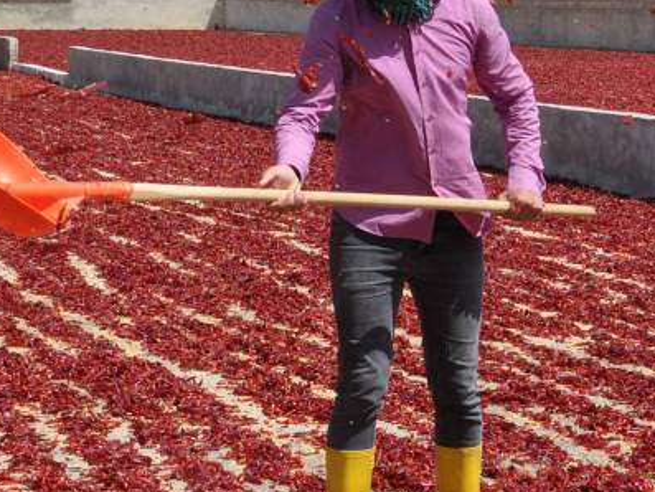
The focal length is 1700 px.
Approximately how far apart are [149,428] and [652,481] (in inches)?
83.9

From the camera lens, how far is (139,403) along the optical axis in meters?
7.72

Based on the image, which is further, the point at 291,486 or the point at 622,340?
the point at 622,340

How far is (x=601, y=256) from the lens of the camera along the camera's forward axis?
11914 millimetres

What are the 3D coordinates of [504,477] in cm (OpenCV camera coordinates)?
(67, 88, 658)

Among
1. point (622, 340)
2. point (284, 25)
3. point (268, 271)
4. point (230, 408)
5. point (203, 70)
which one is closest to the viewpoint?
point (230, 408)

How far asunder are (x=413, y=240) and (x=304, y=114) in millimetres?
535

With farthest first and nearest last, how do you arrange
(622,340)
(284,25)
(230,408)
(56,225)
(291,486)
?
1. (284,25)
2. (622,340)
3. (230,408)
4. (291,486)
5. (56,225)

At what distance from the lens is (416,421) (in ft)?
24.3

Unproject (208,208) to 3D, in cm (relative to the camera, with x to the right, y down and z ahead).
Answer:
(-100, -31, 1431)

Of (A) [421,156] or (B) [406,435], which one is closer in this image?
(A) [421,156]

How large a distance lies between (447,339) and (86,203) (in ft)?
30.3

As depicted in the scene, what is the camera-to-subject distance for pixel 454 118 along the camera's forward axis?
5277mm

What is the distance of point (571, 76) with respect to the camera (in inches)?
1161

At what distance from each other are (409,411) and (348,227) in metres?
2.54

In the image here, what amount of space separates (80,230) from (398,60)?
26.9 ft

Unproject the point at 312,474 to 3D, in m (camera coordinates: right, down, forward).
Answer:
(-0.06, 0.88, 6.65)

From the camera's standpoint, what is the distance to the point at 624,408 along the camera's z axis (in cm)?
772

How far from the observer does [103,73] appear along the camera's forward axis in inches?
1050

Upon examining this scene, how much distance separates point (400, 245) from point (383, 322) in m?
0.24

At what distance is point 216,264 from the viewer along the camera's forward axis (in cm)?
1154

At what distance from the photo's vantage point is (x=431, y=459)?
6.80 metres
